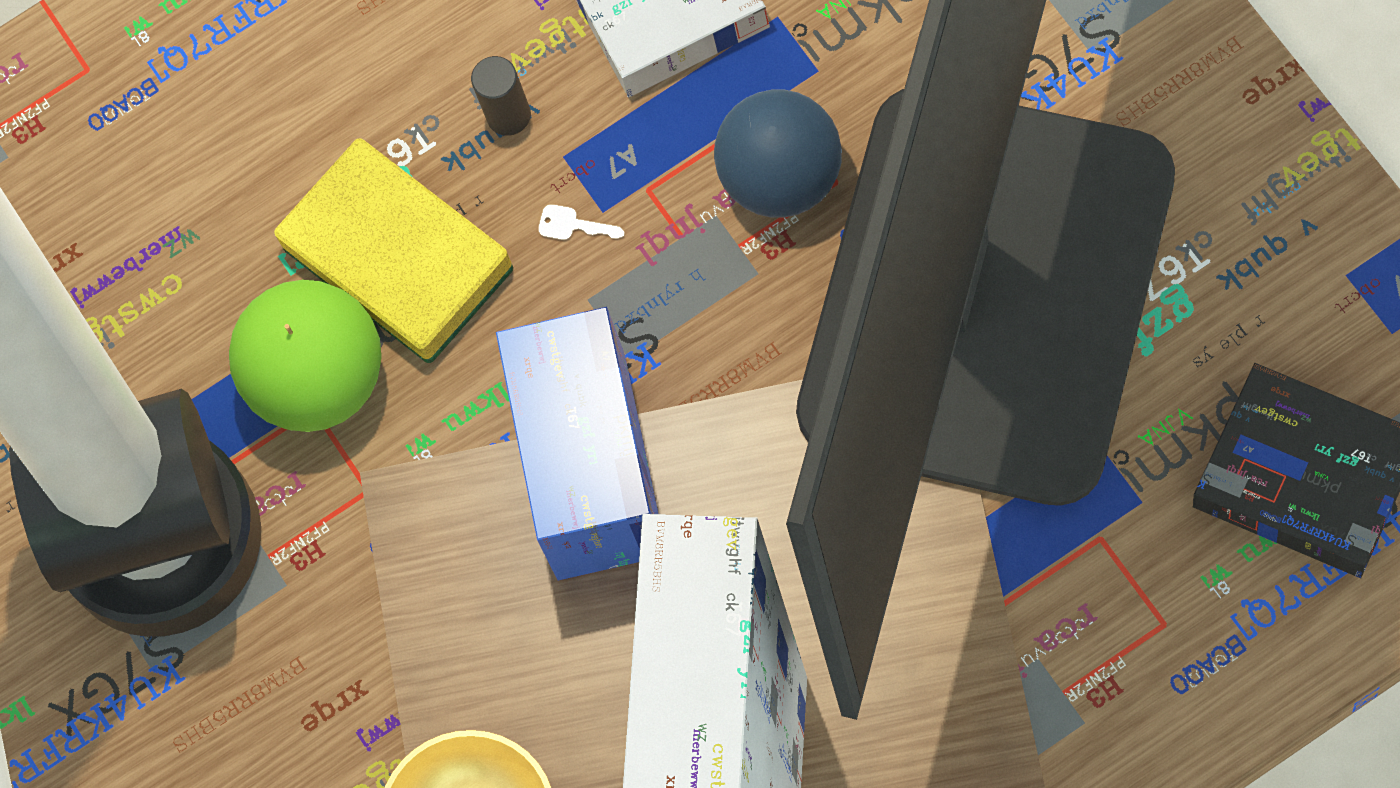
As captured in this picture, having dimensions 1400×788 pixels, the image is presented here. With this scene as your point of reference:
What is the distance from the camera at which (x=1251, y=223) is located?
205.6cm

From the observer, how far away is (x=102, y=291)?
2.115 metres

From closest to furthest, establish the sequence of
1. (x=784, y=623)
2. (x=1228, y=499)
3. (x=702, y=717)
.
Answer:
(x=702, y=717) → (x=784, y=623) → (x=1228, y=499)

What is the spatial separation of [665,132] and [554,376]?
0.196 m

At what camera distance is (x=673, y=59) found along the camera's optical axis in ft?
6.894

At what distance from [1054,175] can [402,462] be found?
39.2 centimetres

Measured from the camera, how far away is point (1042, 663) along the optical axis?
1989mm

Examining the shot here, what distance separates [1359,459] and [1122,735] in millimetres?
192

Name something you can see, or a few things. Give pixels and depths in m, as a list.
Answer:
- key (570, 223): 2.095 m
- ball (777, 153): 2.025 m

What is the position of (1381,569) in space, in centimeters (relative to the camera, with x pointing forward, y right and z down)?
(198.6, 36.1, 9.3)

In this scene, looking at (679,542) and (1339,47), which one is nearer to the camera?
(679,542)

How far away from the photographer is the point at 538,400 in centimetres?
198.0

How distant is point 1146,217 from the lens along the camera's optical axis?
2.050 metres

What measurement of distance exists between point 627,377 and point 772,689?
0.929 feet

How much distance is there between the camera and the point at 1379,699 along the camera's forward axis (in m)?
2.761

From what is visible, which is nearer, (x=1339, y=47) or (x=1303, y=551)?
(x=1303, y=551)

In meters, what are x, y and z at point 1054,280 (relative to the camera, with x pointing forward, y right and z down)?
(2.044, 0.193, -0.062)

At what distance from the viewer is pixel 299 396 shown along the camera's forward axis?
79.28 inches
